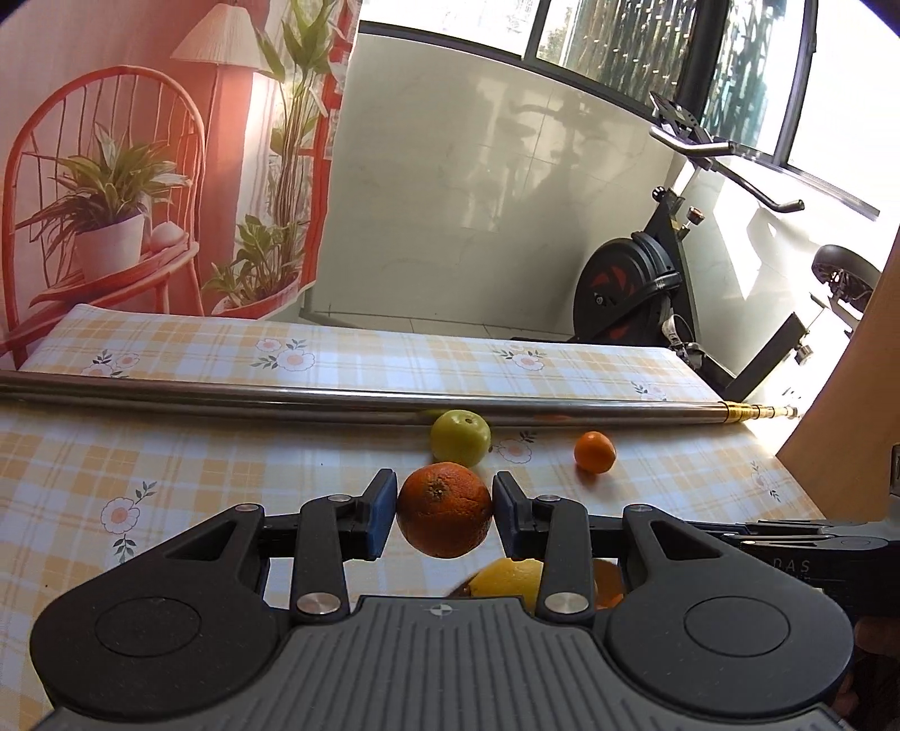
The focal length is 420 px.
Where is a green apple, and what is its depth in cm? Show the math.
Pixel: (460, 435)
Edges: (431, 431), (490, 443)
Apparent size = √((490 − 431)² + (443 − 431)²) = 60 px
True size ≈ 4.6 cm
Depth = focal length × true size / apparent size = 420 × 4.6 / 60 = 32.2 cm
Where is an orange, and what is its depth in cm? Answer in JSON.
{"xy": [445, 509], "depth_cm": 13.0}
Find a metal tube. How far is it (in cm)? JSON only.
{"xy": [157, 397], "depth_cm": 28.4}
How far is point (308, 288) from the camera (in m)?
1.217
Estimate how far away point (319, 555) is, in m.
0.075
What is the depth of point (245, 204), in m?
0.779
